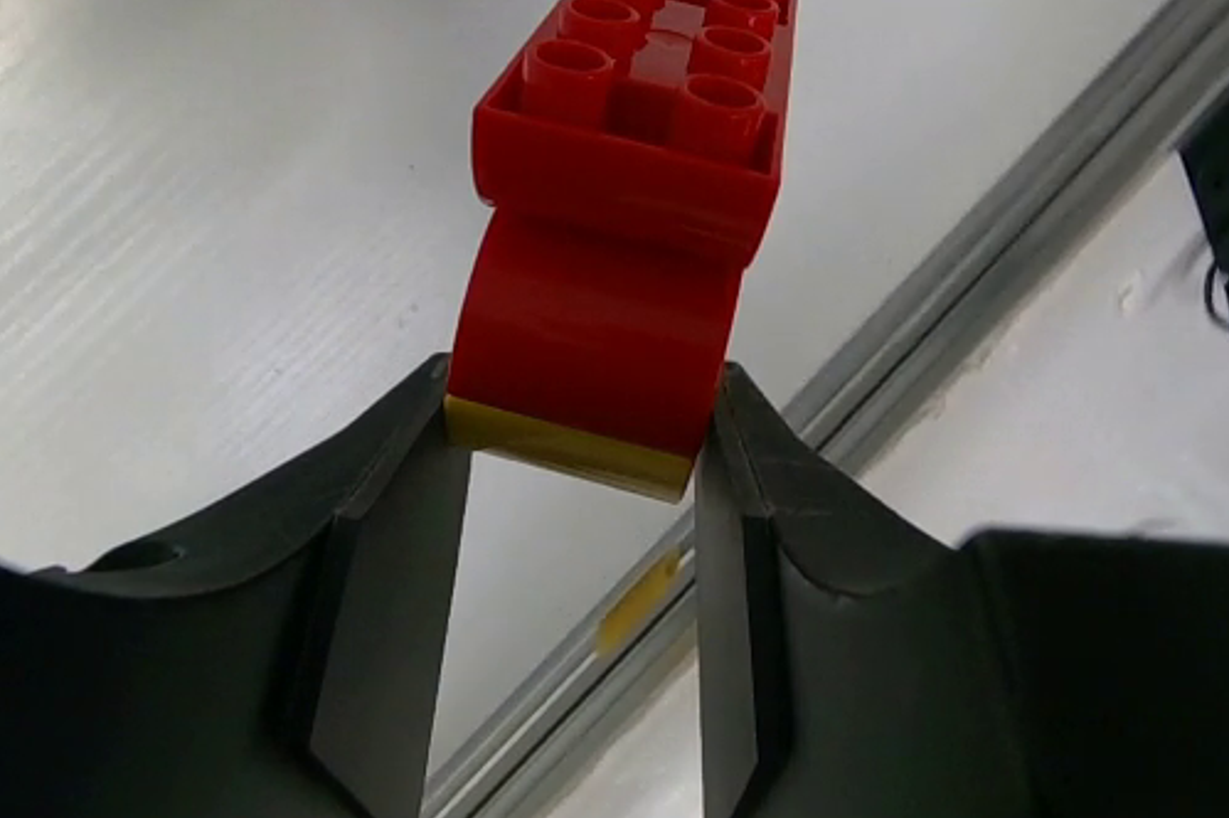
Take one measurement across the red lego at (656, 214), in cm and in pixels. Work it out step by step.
True size ≈ 3.3 cm
Endpoints: (473, 164), (756, 242)
Apparent size = √((756 - 473)² + (242 - 164)²) = 294 px
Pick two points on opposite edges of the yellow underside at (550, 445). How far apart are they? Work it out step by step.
True size ≈ 3.1 cm
Endpoints: (447, 419), (686, 481)
Apparent size = √((686 - 447)² + (481 - 419)²) = 247 px
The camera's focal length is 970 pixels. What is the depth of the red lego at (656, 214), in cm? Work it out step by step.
Depth = focal length · true size / apparent size = 970 · 3.3 / 294 = 10.9 cm
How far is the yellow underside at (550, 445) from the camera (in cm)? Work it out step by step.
Depth = focal length · true size / apparent size = 970 · 3.1 / 247 = 12.2 cm
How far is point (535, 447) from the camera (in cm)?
12.1
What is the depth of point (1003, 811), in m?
0.034
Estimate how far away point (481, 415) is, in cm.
11.8
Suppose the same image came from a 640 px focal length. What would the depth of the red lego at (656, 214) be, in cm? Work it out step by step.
Depth = focal length · true size / apparent size = 640 · 3.3 / 294 = 7.2 cm
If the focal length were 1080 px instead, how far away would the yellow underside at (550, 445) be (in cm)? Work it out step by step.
Depth = focal length · true size / apparent size = 1080 · 3.1 / 247 = 13.6 cm
